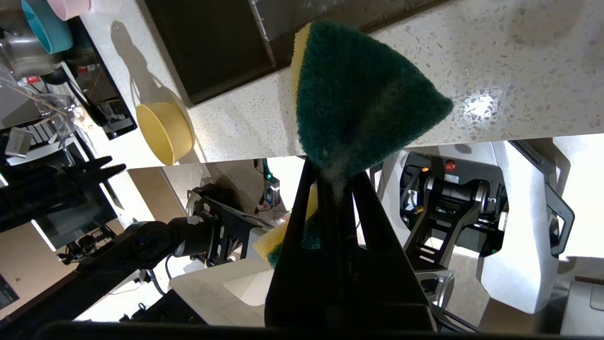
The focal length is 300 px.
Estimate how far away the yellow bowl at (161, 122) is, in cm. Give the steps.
Actual size ≈ 10.5 cm
Opposite edges: (150, 103), (181, 157)
Size in pixels = √((181 − 150)² + (157 − 103)²) = 62 px
Depth = focal length × actual size / size in pixels = 300 × 10.5 / 62 = 50.8 cm
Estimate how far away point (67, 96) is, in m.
1.04
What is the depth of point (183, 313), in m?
0.31
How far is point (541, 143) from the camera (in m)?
0.92
